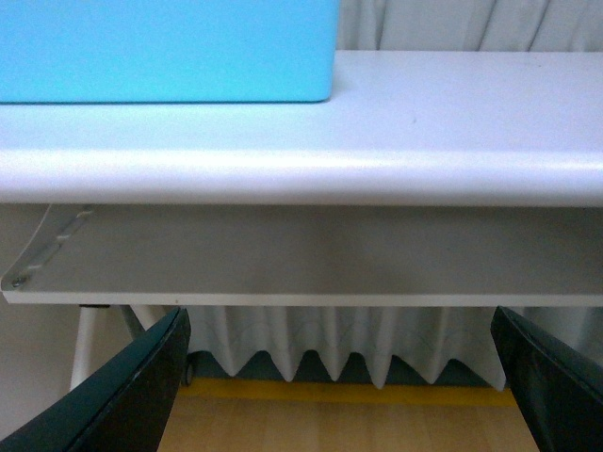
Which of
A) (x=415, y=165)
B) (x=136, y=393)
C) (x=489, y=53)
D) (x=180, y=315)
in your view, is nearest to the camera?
(x=136, y=393)

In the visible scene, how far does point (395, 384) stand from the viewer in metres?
0.862

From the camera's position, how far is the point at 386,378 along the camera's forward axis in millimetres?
871

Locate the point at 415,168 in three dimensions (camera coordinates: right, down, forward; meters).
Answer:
(0.054, -0.030, 0.175)

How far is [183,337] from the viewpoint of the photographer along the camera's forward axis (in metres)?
0.096

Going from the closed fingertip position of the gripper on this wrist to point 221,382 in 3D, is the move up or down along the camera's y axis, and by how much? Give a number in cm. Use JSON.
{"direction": "down", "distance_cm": 32.9}

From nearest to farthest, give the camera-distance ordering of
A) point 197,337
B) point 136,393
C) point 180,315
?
point 136,393 < point 180,315 < point 197,337

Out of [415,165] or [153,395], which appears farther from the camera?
[415,165]

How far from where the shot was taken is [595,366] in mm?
75

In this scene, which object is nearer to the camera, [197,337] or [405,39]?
[405,39]

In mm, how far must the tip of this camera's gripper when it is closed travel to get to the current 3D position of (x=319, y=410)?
817

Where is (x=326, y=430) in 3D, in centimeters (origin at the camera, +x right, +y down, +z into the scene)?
(5.4, 42.7, 79.9)

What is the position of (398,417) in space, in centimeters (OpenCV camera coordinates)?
(21.1, 40.6, 81.5)

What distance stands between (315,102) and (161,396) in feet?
0.685

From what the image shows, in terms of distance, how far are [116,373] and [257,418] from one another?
83.8 cm

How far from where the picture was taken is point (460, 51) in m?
0.520

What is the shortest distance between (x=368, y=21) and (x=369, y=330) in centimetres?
60.2

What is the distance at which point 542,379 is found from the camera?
81mm

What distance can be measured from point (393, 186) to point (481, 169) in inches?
1.66

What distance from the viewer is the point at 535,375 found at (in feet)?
0.273

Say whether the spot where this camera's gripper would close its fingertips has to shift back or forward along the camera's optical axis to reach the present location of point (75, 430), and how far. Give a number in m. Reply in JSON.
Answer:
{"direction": "back", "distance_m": 0.041}

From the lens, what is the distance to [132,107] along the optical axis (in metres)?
0.240

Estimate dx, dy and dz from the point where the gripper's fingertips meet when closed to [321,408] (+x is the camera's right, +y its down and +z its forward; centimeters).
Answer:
(3.7, 37.1, 72.9)

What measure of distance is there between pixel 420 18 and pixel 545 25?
0.572 feet

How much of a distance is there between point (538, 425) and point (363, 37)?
54.6 centimetres

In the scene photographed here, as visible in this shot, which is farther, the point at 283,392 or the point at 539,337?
the point at 283,392

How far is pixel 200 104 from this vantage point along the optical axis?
0.242 metres
